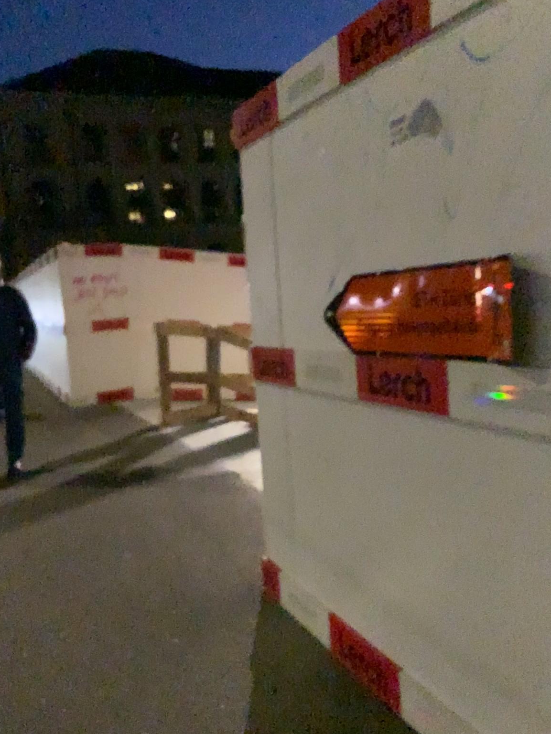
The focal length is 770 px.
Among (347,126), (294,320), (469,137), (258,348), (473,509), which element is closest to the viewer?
(469,137)

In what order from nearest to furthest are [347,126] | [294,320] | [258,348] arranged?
[347,126] → [294,320] → [258,348]

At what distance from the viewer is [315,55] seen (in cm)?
254

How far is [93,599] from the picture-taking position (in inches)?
138

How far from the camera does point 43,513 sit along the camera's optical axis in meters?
5.00

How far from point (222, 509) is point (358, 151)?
9.55 ft

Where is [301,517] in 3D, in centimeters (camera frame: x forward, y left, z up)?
(305, -10, -60)

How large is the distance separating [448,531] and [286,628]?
118 centimetres

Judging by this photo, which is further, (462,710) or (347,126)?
(347,126)

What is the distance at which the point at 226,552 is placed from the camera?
4001 millimetres

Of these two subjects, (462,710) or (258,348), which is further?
(258,348)

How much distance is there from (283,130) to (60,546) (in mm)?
2667

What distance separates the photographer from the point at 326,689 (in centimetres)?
257

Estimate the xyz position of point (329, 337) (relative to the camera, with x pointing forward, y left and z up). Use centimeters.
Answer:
(267, -19, 10)

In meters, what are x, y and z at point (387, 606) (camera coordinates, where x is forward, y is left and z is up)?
(2.45, -0.36, -0.77)

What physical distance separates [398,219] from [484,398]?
0.59 meters

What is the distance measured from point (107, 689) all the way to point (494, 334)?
1.85 m

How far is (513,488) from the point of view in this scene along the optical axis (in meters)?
1.81

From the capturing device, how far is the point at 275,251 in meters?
3.08

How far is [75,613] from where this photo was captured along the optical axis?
11.0 ft

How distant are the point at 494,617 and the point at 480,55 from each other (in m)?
1.36

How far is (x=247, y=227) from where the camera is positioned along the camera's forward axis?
3330 mm
